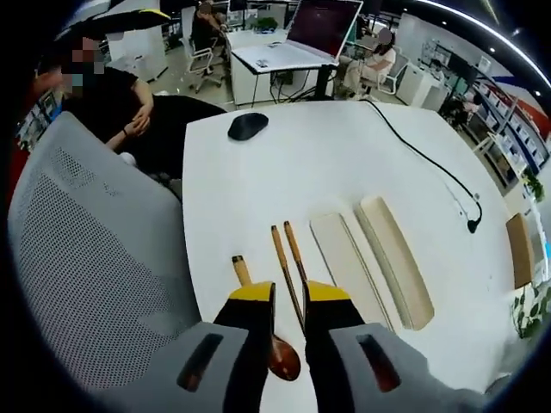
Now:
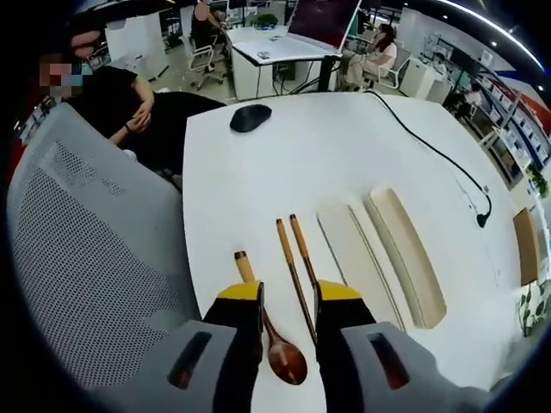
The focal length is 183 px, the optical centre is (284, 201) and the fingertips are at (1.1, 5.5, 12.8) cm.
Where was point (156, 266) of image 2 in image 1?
[154, 269]
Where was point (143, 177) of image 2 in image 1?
[141, 183]
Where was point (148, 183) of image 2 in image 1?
[149, 189]
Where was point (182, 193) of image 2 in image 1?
[181, 198]
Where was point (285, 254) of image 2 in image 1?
[279, 258]
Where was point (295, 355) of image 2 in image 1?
[289, 352]
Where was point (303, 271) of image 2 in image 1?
[295, 274]
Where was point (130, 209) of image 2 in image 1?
[132, 214]
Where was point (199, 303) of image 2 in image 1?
[198, 305]
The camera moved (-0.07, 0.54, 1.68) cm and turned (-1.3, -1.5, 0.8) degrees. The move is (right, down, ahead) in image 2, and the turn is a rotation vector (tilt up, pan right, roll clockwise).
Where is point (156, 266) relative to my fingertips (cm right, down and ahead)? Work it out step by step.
Match in image 1: (154, 269)
Lens distortion: too large to triangulate
Depth ~ 18.5 cm
Right of the camera ~ -17.0 cm
Down from the camera ~ 8.6 cm
From the fingertips = (right, down, depth) - fingertips = (-17.0, 8.6, 18.5) - (1.1, 5.5, 12.8) = (-18.1, 3.1, 5.7) cm
Would closing now pinch that exact spot? no
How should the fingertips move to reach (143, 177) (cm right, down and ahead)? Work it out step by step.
Match in image 1: (141, 183)
Lens distortion: too large to triangulate
Depth ~ 21.1 cm
Right of the camera ~ -21.2 cm
Down from the camera ~ -3.5 cm
From the fingertips = (right, down, depth) - fingertips = (-21.2, -3.5, 21.1) - (1.1, 5.5, 12.8) = (-22.3, -9.0, 8.3) cm
Would closing now pinch that exact spot? no
